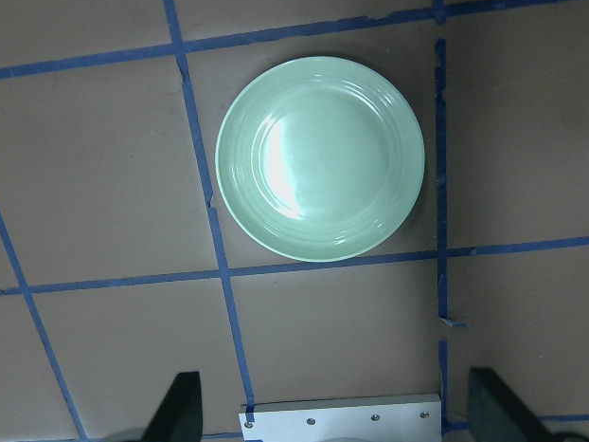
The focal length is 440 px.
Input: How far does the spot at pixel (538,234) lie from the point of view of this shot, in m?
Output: 0.456 meters
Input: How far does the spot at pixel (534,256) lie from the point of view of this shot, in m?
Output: 0.465 meters
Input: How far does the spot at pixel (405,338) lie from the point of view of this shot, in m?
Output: 0.511 meters
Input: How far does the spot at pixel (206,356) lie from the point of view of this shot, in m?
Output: 0.537 meters
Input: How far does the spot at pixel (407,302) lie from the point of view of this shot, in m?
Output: 0.494 meters
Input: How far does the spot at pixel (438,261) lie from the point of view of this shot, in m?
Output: 0.474 meters
